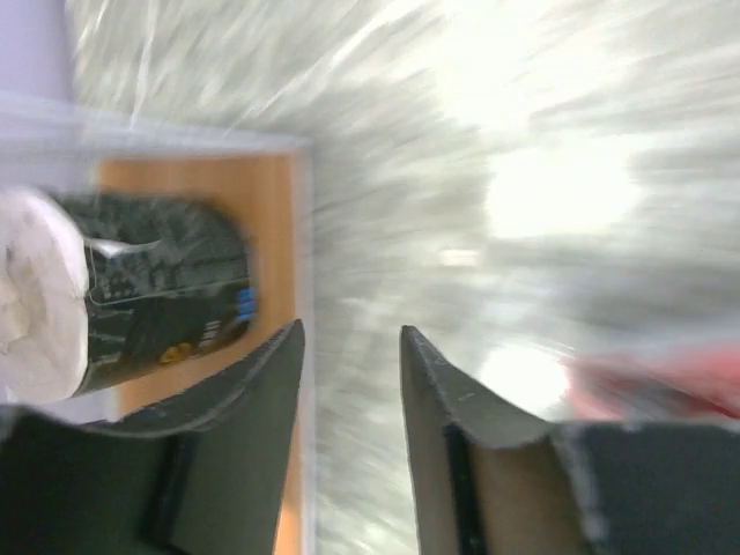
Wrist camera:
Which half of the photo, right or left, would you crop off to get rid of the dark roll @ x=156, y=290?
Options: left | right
left
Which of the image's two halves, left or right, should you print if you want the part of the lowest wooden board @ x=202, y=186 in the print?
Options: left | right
left
